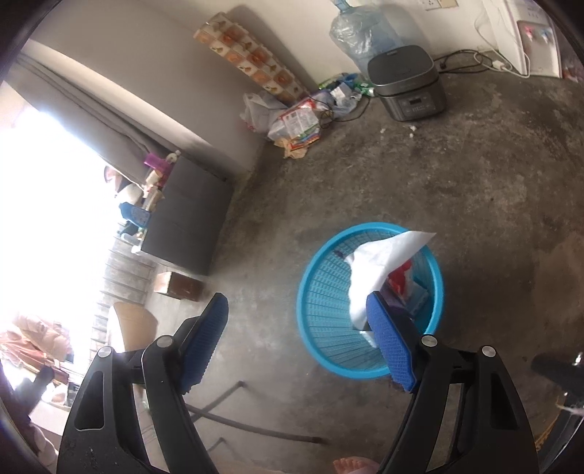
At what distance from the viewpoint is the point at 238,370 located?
73.9 cm

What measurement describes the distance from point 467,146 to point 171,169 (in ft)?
4.359

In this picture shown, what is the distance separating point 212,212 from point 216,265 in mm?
308

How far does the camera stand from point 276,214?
93.8 centimetres

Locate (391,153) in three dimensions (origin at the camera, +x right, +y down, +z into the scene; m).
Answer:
(0.310, -0.288, 0.665)

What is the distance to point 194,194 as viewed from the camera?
1116 millimetres

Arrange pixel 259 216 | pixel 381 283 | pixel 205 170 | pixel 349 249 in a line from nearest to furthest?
pixel 381 283, pixel 349 249, pixel 259 216, pixel 205 170

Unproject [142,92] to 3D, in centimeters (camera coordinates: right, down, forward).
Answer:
(-79.1, -74.7, 74.0)

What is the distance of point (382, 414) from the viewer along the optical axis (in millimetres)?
388

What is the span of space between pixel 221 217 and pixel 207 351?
4.045ft

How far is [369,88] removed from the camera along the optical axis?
80.7 centimetres

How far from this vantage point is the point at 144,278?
6.630 feet

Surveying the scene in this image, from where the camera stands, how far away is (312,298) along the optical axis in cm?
42.9

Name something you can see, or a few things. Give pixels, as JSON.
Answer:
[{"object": "glaring bright window", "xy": [44, 204]}]

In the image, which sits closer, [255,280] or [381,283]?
[381,283]

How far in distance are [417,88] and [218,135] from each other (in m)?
1.009

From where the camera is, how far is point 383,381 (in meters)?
0.430

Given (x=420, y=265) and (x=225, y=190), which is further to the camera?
(x=225, y=190)
